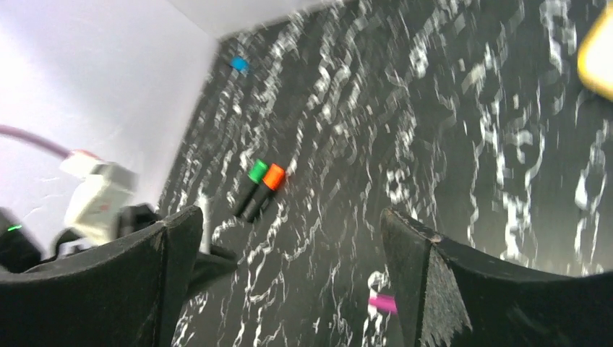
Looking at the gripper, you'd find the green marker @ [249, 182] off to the left in this shot.
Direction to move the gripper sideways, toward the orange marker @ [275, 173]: left.
